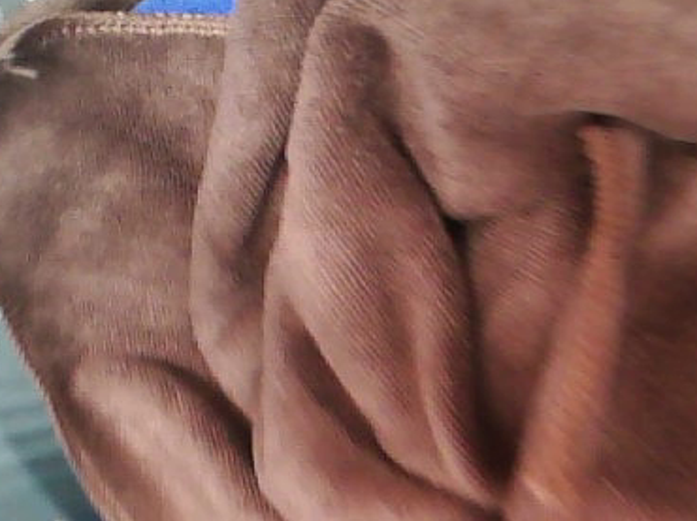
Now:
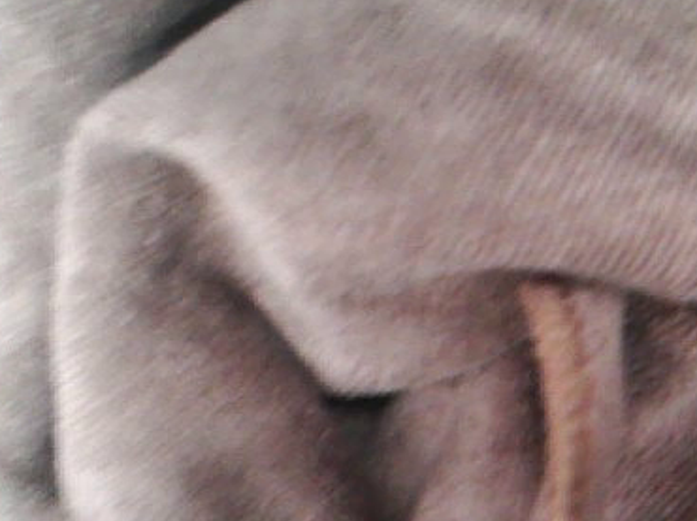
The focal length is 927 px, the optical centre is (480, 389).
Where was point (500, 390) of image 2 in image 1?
[561, 212]
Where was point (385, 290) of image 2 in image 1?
[500, 126]
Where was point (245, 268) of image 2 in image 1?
[409, 112]
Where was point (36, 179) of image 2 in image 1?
[285, 43]
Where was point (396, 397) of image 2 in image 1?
[490, 221]
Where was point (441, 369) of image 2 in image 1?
[522, 198]
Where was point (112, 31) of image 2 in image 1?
out of view
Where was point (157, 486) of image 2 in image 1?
[337, 249]
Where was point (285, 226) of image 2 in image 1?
[445, 77]
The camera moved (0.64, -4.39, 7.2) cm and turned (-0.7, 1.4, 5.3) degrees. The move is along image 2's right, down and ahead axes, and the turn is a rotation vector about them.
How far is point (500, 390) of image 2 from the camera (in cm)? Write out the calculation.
Same point in image 1: (561, 212)
Lens distortion: small
Without the rotation = (561, 212) rotated by (0.7, -1.4, -5.3) degrees = (521, 195)
Parallax in y = 195 − 390 = -195 px
Pixels from centre = 195 − 389 = -194 px
Depth = (focal length × move down − pixels from centre × move ahead) ÷ parallax = (927 × (-4.39) − (-194) × 7.2) ÷ (-195) = (-4069.53 − (-1396.8)) ÷ (-195) = -2672.73 ÷ (-195) = 13.7 cm
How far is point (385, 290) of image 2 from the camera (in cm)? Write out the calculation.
Same point in image 1: (500, 126)
Lens distortion: small
Without the rotation = (500, 126) rotated by (0.7, -1.4, -5.3) degrees = (452, 114)
Parallax in y = 114 − 290 = -176 px
Pixels from centre = 114 − 389 = -275 px
Depth = (focal length × move down − pixels from centre × move ahead) ÷ parallax = (927 × (-4.39) − (-275) × 7.2) ÷ (-176) = (-4069.53 − (-1980)) ÷ (-176) = -2089.53 ÷ (-176) = 11.9 cm
